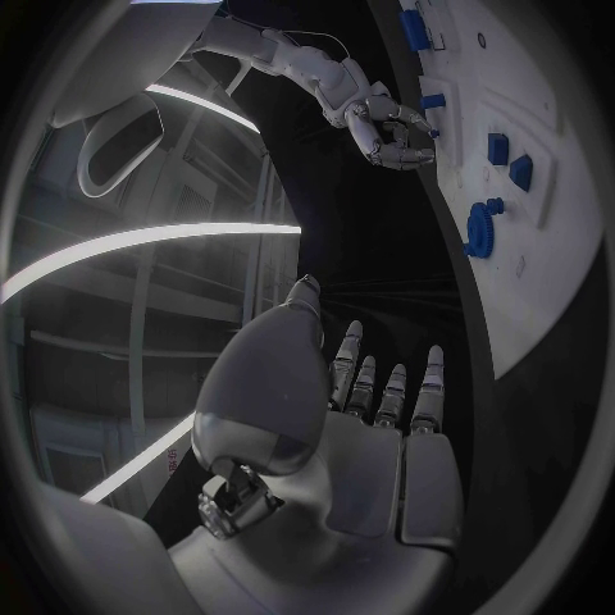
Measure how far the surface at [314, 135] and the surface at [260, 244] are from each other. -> ~129 cm.
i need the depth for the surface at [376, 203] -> ~100 cm.
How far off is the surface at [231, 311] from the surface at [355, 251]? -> ~157 cm.
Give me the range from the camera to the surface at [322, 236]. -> ~139 cm.
